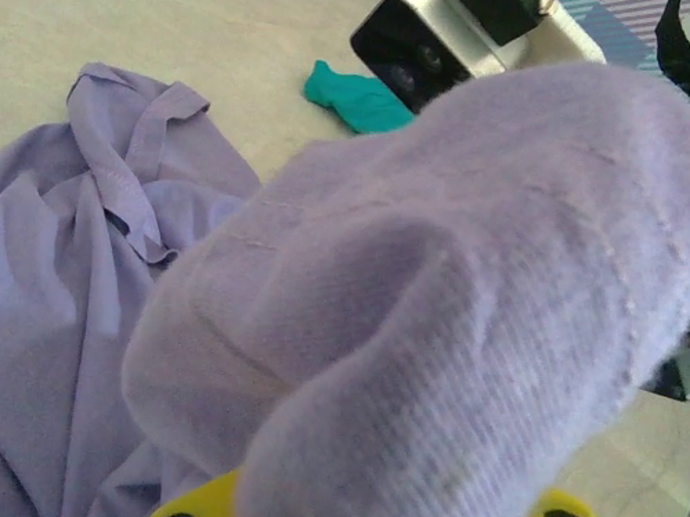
Given the spot at pixel column 566, row 3 and the spot at pixel column 490, row 68, return the one farther from the camera. Answer in JSON. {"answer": "spot at pixel column 566, row 3"}
Given the spot at pixel column 223, row 184 and the spot at pixel column 371, row 122, return the one farther from the camera. Answer in JSON. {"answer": "spot at pixel column 371, row 122"}
Given the spot at pixel column 439, row 26 and the spot at pixel column 249, row 44, return the one farther from the camera. Answer in JSON. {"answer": "spot at pixel column 249, row 44"}
please estimate depth for the spot at pixel column 120, row 303
Report lengths in millimeters. Answer in JSON. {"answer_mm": 288}
